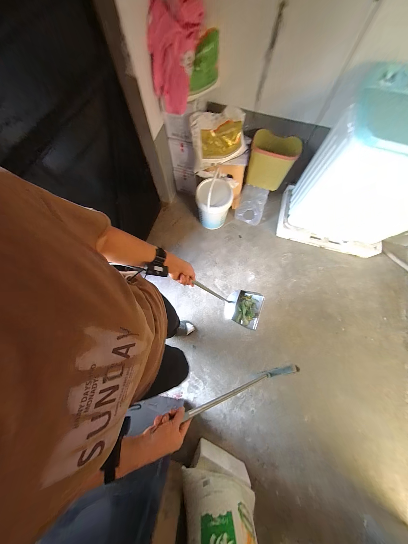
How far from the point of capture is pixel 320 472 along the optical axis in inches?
46.94

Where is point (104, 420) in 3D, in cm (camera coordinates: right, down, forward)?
(-14.0, 21.1, 25.0)

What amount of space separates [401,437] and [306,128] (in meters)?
2.371

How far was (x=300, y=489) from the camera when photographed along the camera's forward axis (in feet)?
3.712

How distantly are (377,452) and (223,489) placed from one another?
1147mm

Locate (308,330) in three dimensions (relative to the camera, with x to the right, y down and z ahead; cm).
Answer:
(84.7, 47.8, 143.9)

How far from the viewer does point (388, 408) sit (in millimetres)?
1355

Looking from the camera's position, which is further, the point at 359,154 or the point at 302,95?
the point at 302,95

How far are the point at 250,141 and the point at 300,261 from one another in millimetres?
1112

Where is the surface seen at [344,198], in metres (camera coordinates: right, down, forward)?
(1.045, -0.551, 1.320)

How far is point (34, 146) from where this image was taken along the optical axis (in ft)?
1.878

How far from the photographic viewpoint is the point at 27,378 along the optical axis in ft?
0.551

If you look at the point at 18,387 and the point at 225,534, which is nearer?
the point at 18,387

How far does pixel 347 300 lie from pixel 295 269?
1.652 ft

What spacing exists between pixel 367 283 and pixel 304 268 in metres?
0.576

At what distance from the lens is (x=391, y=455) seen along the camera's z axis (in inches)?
49.19

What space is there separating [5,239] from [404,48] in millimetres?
1854

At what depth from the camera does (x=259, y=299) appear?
3.916ft

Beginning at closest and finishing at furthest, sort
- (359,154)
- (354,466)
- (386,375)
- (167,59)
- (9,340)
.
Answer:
(9,340)
(167,59)
(359,154)
(354,466)
(386,375)

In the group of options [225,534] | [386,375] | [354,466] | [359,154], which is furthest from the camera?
[386,375]

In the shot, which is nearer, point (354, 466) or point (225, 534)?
point (225, 534)

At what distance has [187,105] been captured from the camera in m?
1.119

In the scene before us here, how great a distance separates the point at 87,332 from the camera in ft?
0.735
